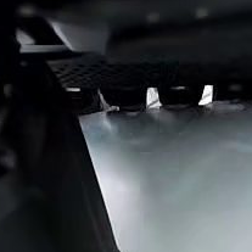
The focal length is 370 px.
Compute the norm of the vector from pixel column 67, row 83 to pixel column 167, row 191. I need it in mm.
36mm.
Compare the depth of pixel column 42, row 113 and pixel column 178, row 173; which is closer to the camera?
Pixel column 42, row 113.
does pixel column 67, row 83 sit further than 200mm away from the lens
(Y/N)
N.
